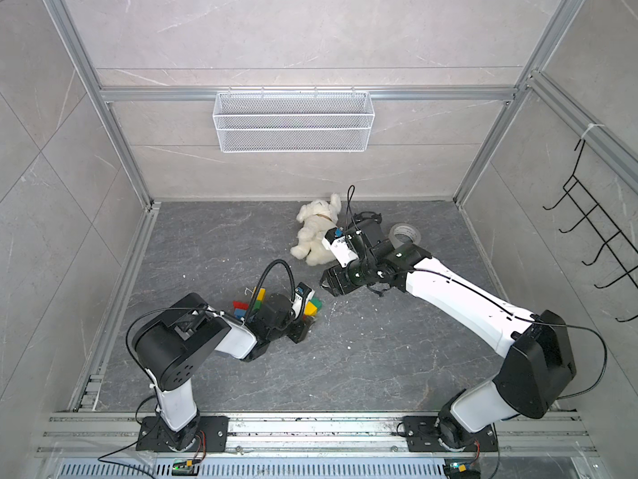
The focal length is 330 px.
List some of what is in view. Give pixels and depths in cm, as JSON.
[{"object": "aluminium mounting rail", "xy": [519, 434], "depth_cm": 76.3}, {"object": "white plush dog toy", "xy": [315, 215], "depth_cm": 107.2}]
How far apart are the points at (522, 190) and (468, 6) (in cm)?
52.1
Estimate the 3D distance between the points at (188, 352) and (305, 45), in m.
0.774
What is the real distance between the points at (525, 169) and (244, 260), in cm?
88.4
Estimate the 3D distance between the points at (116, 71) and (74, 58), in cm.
9.7
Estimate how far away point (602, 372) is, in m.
0.465
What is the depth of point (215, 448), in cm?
73.4
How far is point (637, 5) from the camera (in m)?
0.642
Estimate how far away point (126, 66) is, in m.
0.894
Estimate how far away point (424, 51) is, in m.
0.863
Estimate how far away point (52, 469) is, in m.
0.721
